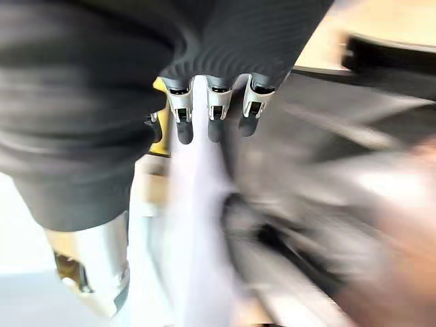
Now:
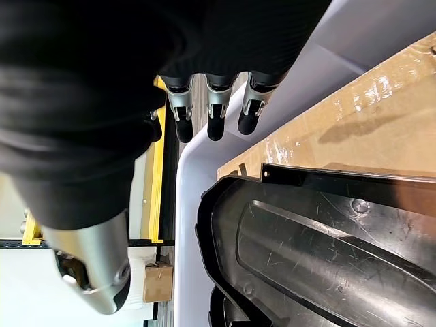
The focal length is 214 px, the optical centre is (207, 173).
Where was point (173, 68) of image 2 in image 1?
on the gripper
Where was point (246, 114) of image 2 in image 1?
on the gripper
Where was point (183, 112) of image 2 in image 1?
on the gripper
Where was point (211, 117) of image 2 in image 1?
on the gripper
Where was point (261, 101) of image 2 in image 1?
on the gripper
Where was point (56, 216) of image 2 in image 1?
on the gripper
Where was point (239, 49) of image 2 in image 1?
on the gripper
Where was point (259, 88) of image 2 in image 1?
on the gripper
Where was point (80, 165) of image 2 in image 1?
on the gripper
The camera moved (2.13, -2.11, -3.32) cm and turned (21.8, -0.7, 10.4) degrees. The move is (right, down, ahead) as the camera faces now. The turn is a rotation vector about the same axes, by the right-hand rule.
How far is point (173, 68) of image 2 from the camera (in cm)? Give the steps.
Same point in image 1: it moves with the camera, so can't triangulate
Depth ≈ 7.5 cm
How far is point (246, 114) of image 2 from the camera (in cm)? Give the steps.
Same point in image 1: it moves with the camera, so can't triangulate
Depth ≈ 15.5 cm
